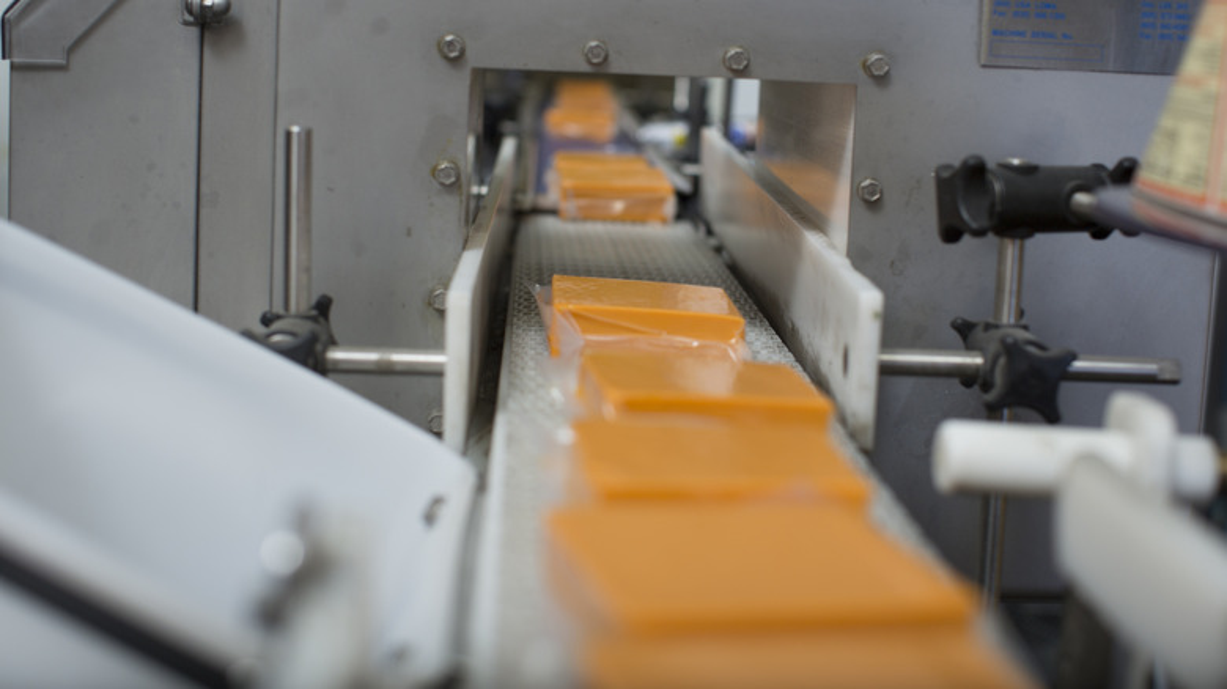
Q: For a 1 inch opening, is the metal rod at pixel (996, 502) narrow enough?
A: yes
Q: How long is the black clamp knob at pixel (1020, 197) in actual size?
A: 4.0 inches
Q: Determine the length of the clear plastic wrapping at pixel (639, 316).
A: 4.2 inches
